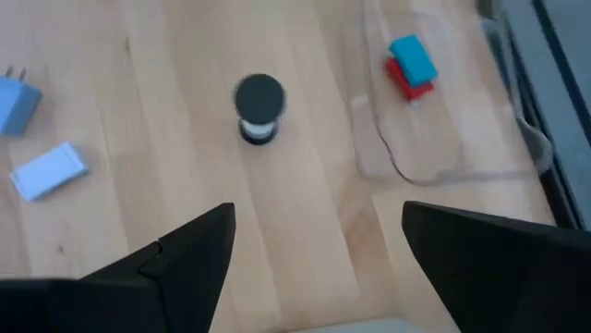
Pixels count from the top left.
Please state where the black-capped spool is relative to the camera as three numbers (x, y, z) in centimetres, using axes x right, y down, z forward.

(-3.0, -6.0, 26.7)

